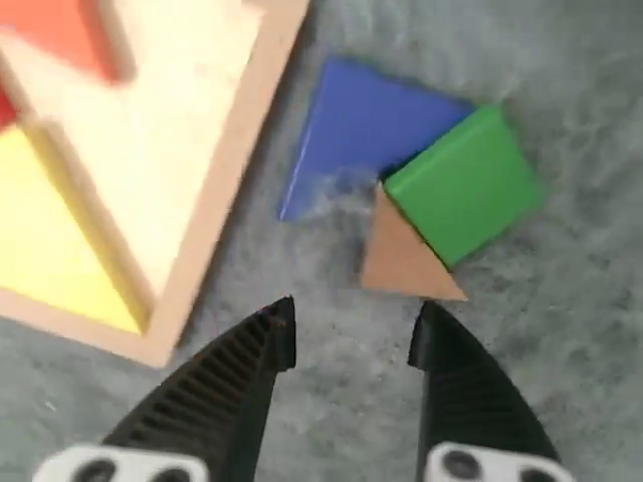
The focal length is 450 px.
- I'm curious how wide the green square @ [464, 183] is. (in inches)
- About 1.4 inches.
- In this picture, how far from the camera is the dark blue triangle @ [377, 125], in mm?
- About 126 millimeters.
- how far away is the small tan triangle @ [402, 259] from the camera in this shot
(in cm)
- About 13.8 centimeters.
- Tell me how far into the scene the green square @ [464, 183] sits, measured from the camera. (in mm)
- About 128 millimeters.
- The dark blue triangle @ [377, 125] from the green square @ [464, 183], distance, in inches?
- About 1.2 inches.
